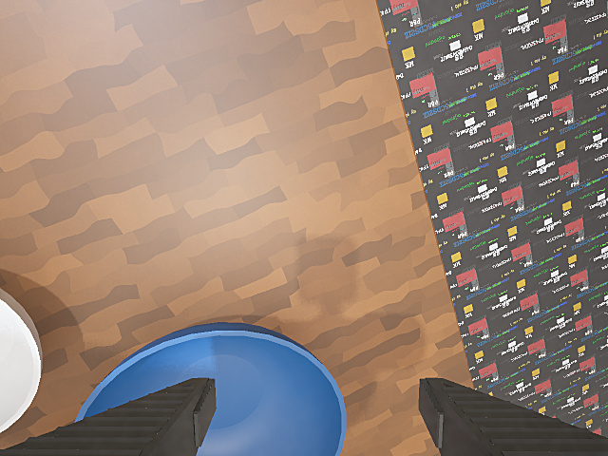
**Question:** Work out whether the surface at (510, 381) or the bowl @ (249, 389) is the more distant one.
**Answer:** The surface at (510, 381).

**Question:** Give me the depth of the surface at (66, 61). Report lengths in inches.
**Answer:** About 7.0 in.

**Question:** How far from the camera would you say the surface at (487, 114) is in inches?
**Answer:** About 39.7 in.

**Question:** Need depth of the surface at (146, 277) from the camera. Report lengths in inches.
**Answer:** About 8.6 in.

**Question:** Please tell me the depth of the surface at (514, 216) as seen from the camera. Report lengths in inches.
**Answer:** About 44.3 in.

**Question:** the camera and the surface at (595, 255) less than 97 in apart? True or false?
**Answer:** True.

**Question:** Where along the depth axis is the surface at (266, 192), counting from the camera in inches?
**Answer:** About 8.6 in.

